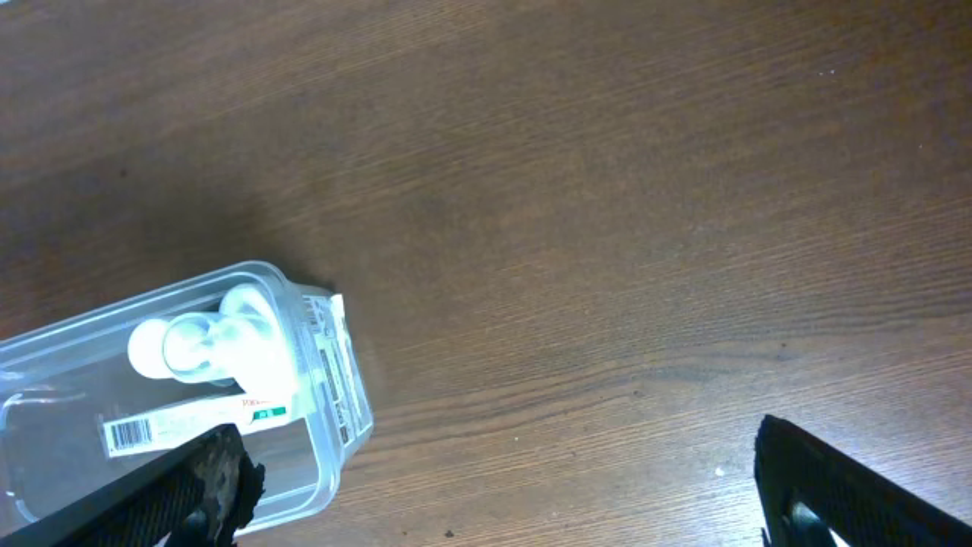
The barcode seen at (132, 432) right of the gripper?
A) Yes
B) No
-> B)
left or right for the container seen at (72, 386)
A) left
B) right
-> A)
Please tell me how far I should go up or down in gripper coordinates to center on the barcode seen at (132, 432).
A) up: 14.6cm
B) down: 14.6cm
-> B)
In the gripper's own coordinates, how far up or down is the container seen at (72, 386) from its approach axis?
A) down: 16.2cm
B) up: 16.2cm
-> A)
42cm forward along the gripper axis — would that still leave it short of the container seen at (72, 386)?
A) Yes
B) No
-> B)
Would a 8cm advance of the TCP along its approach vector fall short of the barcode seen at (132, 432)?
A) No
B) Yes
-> B)
